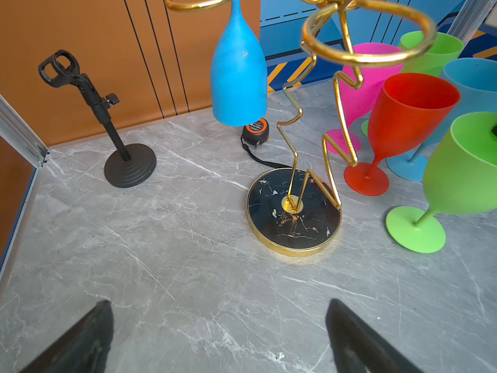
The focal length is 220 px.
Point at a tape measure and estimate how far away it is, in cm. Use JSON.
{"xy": [255, 134], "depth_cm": 46.2}
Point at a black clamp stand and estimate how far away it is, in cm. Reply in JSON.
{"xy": [131, 163], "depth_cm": 46.3}
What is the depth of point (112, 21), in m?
0.436
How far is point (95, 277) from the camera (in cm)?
35.3
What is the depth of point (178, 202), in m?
0.420
